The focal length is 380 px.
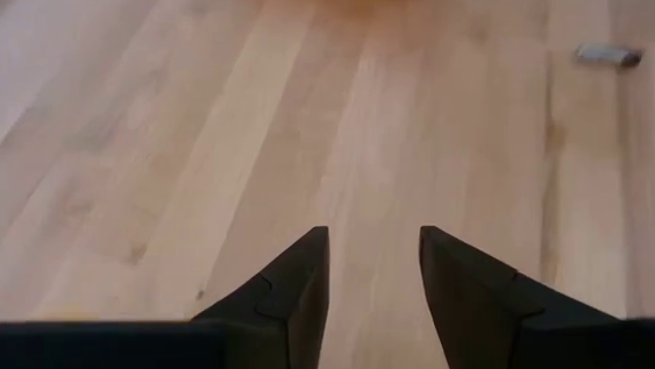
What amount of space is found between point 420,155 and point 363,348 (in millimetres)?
127

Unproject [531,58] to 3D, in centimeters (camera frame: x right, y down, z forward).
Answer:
(15.7, -9.7, 28.0)

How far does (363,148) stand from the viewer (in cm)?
25.9

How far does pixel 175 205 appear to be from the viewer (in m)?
0.250

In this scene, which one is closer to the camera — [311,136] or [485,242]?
[485,242]

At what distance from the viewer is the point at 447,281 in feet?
0.276

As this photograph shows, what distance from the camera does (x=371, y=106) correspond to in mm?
272

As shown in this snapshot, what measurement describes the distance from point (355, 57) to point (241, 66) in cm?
8.9

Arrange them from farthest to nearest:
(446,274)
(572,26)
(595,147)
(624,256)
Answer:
(572,26) → (595,147) → (624,256) → (446,274)

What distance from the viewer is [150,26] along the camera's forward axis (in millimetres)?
321

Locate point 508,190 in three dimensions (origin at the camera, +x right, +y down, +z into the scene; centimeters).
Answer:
(11.8, 0.4, 23.8)

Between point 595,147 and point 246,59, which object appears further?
point 246,59

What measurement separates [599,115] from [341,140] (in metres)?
0.184

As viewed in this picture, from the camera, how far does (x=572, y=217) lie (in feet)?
0.748

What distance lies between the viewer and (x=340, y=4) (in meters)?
0.318

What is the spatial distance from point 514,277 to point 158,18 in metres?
0.349

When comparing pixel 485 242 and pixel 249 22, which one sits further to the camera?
pixel 249 22

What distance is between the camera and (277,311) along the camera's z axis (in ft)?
0.200

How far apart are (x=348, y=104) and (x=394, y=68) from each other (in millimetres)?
49

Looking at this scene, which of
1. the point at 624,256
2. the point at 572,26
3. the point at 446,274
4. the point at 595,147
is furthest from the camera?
the point at 572,26

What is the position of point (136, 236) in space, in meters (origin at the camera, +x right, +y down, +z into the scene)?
(-0.120, 0.033, 0.243)

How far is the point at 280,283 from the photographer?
0.071 metres

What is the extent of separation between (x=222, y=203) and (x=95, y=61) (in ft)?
0.569
